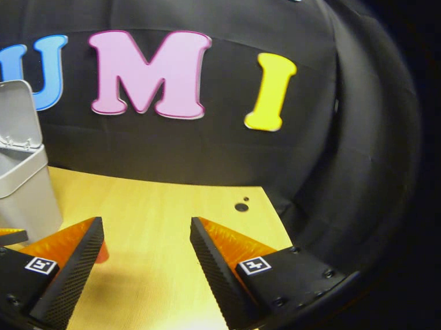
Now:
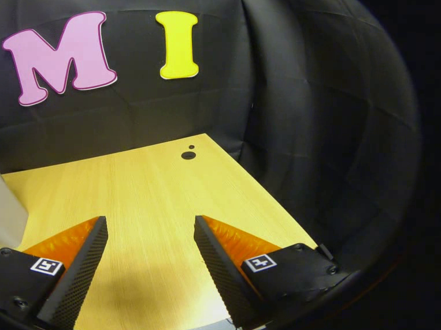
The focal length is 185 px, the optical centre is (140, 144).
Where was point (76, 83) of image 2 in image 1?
[159, 107]
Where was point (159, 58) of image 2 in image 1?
[249, 104]
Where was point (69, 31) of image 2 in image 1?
[168, 48]
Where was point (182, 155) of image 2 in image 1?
[236, 206]
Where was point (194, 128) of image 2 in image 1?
[253, 180]
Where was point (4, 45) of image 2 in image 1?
[91, 41]
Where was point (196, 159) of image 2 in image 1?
[248, 213]
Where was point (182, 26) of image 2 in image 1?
[280, 74]
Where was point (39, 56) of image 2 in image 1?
[127, 65]
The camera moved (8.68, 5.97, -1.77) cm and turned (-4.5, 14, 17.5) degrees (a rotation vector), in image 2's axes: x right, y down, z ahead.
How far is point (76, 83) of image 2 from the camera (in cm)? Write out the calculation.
Same point in image 1: (159, 107)
Lens distortion: too large to triangulate
Depth by eye ≈ 53.8 cm
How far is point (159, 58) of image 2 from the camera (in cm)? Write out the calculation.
Same point in image 1: (249, 104)
Lens distortion: too large to triangulate
Depth by eye ≈ 53.9 cm
